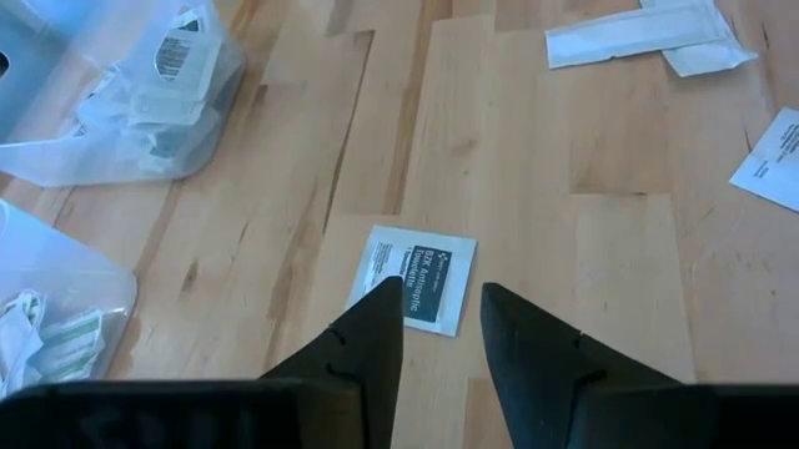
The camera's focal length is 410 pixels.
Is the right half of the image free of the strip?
No

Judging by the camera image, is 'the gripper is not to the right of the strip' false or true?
True

